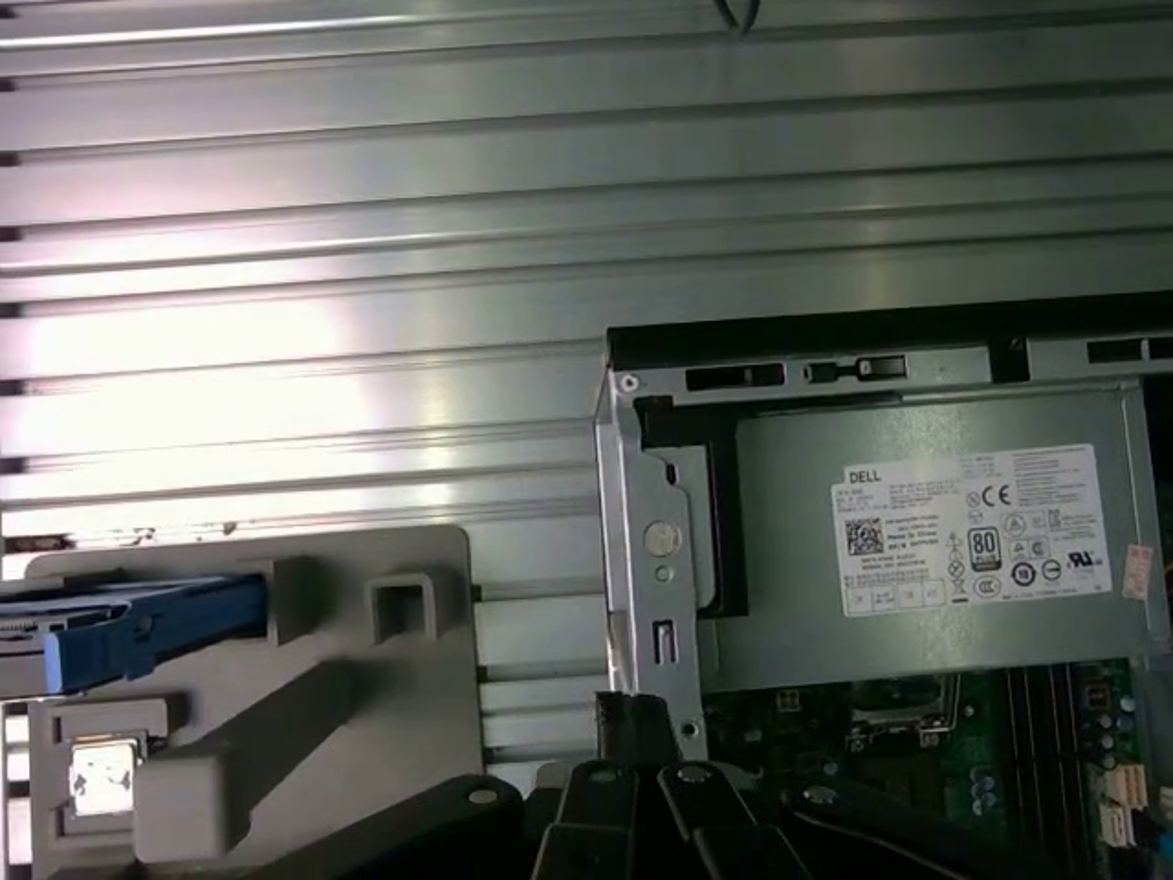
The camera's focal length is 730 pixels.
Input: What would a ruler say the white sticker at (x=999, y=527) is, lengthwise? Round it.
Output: 8 centimetres end to end.
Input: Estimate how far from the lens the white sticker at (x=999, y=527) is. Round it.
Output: The depth is 20 centimetres.
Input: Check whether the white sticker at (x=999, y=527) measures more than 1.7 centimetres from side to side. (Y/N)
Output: Y.
